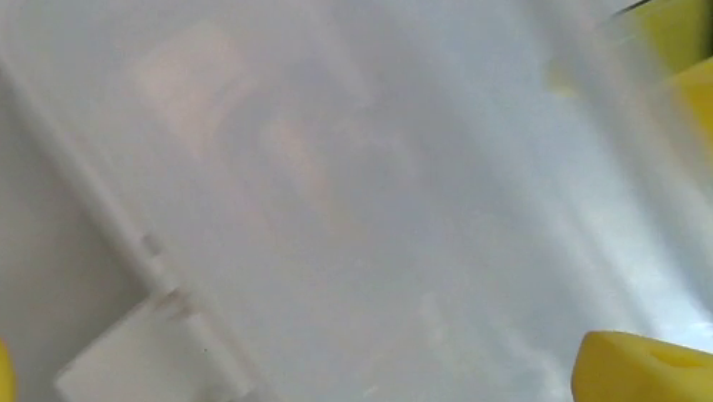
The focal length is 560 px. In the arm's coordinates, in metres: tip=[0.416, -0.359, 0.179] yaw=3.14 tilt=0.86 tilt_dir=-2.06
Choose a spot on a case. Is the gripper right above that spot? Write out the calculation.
Case: pixel (367, 169)
Going straight down, the gripper lands at: (135, 341)
Gap right in the image ≈ 0.129 m
Gap up in the image ≈ 0.084 m
Image right, in the arm's axes = (cos(yaw), sin(yaw)) = (cos(3.14), sin(3.14)) = (-1.000, 0.002)
Image up, in the arm's axes = (-sin(yaw), cos(yaw)) = (-0.002, -1.000)
Move = gap right × image right + gap up × image up = 0.129 × (-1.000, 0.002) + 0.084 × (-0.002, -1.000) = (-0.129, -0.084) m
New position = tip + move = (0.416, -0.359) + (-0.129, -0.084) = (0.287, -0.443) m
Length of the move = √((-0.129)² + (-0.084)²) = 0.154 m
Lined up (within 0.02 m)? 0.154 ≥ 0.02, so no
